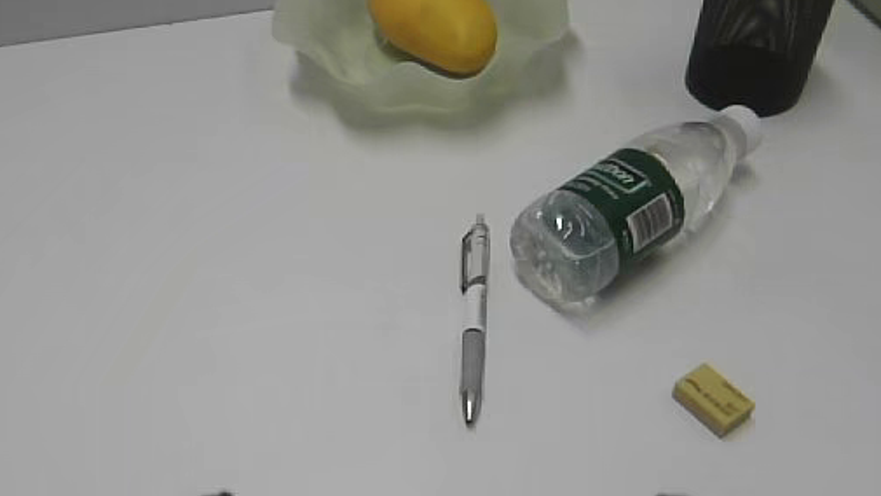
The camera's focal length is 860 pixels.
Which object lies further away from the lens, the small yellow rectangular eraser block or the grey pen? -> The farther one is the grey pen.
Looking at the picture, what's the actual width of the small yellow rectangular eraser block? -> About 0.9 inches.
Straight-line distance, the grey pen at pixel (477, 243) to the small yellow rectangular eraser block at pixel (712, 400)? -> About 6.2 inches.
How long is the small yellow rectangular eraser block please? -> Probably 1.3 inches.
